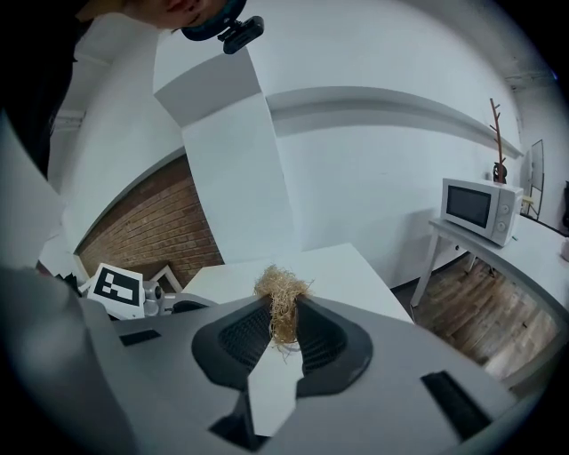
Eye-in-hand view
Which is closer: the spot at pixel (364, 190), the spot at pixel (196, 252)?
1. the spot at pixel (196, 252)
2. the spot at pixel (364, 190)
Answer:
2. the spot at pixel (364, 190)
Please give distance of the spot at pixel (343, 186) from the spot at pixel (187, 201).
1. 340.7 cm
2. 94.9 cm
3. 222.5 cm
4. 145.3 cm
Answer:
2. 94.9 cm
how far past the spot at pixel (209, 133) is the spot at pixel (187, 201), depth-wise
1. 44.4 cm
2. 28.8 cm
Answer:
2. 28.8 cm
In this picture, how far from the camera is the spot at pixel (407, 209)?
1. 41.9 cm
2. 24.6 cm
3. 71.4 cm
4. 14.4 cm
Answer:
3. 71.4 cm
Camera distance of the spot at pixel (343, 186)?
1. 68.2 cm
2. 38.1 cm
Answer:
1. 68.2 cm
